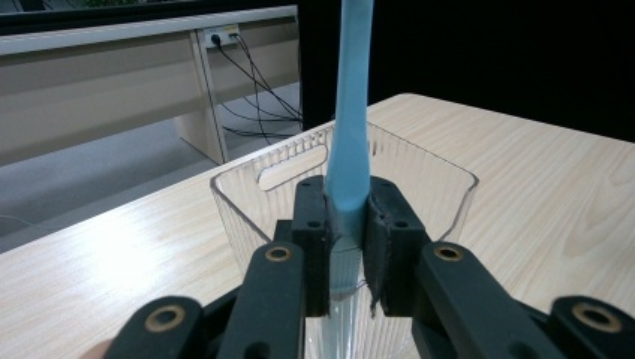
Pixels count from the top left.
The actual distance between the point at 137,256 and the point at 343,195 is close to 0.263 metres.
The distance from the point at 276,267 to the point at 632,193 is 0.407 metres.
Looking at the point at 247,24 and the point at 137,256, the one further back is the point at 247,24.
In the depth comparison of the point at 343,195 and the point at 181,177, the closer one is the point at 343,195.
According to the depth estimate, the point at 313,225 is 0.080 metres from the camera.
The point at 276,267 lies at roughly 0.067 metres from the camera.
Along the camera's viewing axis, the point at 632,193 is 0.319 metres out.
